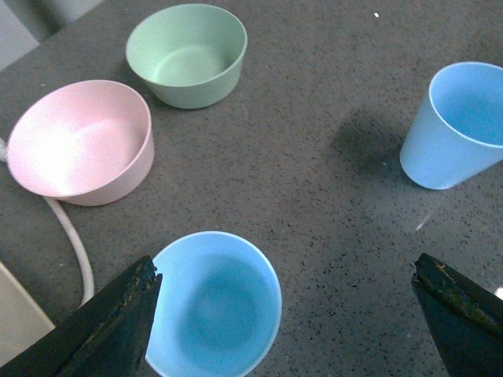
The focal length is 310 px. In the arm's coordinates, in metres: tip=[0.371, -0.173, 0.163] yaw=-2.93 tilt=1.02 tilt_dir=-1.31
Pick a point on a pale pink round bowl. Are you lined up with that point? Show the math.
Pale pink round bowl: at (81, 145)
Going straight down, the gripper lands at: (274, 298)
Offset right in the image: about -0.185 m
Offset up in the image: about 0.154 m
Image right, in the arm's axes = (cos(yaw), sin(yaw)) = (cos(-2.93), sin(-2.93)) = (-0.978, -0.210)
Image up, in the arm's axes = (-sin(yaw), cos(yaw)) = (0.210, -0.978)
Move = offset right * image right + offset up * image up = -0.185 * (-0.978, -0.210) + 0.154 * (0.210, -0.978) = (0.213, -0.112) m
New position = tip + move = (0.371, -0.173) + (0.213, -0.112) = (0.584, -0.285) m
Distance to move = sqrt(0.213^2 + (-0.112)^2) = 0.241 m
Lined up (within 0.02 m)? 0.241 >= 0.02, so no
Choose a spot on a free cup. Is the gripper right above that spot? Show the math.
Free cup: at (185, 50)
Going straight down, the gripper lands at: (274, 298)
Offset right in the image: about -0.095 m
Offset up in the image: about 0.282 m
Image right, in the arm's axes = (cos(yaw), sin(yaw)) = (cos(-2.93), sin(-2.93)) = (-0.978, -0.210)
Image up, in the arm's axes = (-sin(yaw), cos(yaw)) = (0.210, -0.978)
Move = offset right * image right + offset up * image up = -0.095 * (-0.978, -0.210) + 0.282 * (0.210, -0.978) = (0.152, -0.256) m
New position = tip + move = (0.371, -0.173) + (0.152, -0.256) = (0.523, -0.429) m
Distance to move = sqrt(0.152^2 + (-0.256)^2) = 0.298 m
Lined up (within 0.02 m)? 0.298 >= 0.02, so no
